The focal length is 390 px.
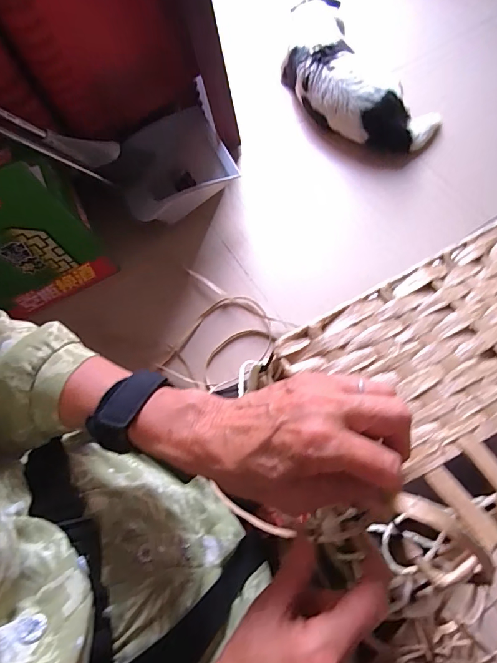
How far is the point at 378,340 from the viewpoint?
0.943 ft

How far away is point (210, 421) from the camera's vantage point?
24.5cm

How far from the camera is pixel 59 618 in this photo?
21.8 centimetres

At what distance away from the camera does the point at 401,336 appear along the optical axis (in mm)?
287

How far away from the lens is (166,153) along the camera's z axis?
102.4 centimetres

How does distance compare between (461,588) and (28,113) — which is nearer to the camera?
(461,588)

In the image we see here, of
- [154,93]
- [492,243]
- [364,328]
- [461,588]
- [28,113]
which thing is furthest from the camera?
[154,93]

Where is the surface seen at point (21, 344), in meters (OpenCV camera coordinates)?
(-0.156, 0.010, 0.287)

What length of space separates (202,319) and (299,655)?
823 mm

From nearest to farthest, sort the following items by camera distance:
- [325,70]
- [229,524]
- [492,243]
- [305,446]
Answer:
[305,446], [492,243], [229,524], [325,70]

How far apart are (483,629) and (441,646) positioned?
82 mm

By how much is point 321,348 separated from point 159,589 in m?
0.204

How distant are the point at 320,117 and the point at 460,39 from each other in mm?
634

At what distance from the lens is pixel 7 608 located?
21.5cm

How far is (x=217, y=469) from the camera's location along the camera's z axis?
22.8cm

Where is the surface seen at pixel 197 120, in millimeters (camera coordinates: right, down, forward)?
(-126, -554, 1029)

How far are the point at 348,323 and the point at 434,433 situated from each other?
99mm

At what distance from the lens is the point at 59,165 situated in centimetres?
91.8

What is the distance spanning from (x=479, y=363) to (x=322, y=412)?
0.147 m

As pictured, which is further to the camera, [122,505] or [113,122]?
[113,122]

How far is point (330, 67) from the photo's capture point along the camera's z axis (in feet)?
3.436

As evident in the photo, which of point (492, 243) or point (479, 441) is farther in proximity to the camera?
point (492, 243)

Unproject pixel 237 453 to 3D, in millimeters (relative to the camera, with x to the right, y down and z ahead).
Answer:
(-5, 70, 222)
